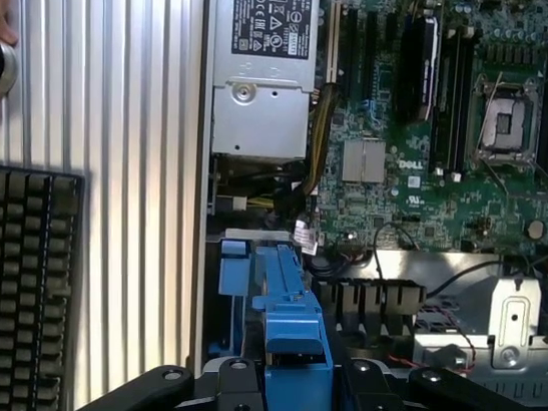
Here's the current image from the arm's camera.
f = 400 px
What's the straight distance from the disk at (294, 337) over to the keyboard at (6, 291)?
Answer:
37.8 cm
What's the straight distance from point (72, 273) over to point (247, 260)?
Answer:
23.2 cm
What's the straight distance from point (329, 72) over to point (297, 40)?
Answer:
14.6 cm
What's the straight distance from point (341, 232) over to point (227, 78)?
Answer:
22.7 cm
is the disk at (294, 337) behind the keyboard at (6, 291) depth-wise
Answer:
No
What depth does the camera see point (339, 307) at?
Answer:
35.5 cm
